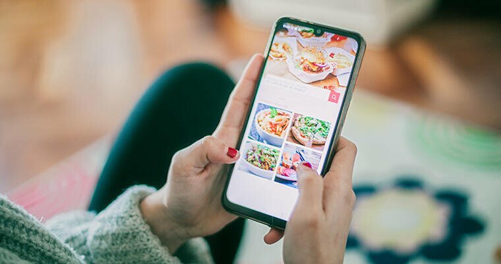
Could you tell me how far apart point 258,210 and the smartphone at 293,116 really are? Use a full sentence.

Point 258,210 and the smartphone at 293,116 sit about 7.4cm from each other.

Could you tell me how far apart point 330,206 and point 245,144 really are? Use a full sentence.

Point 330,206 and point 245,144 sit about 10.1cm from each other.

Would you say point 330,206 lies more than 35cm from where the camera is? (yes/no)

Yes.

Checking: how far is the smartphone from my camera right now? Use a full sentence.

Seen from the camera, the smartphone lies at a depth of 50.9cm.

Tell me how far into the scene point 245,144 sits, measured from the camera. Use a full sentence.

Measured from the camera, point 245,144 is 51.6cm away.

Does point 7,209 appear deeper in the image than point 258,210? (yes/no)

No.

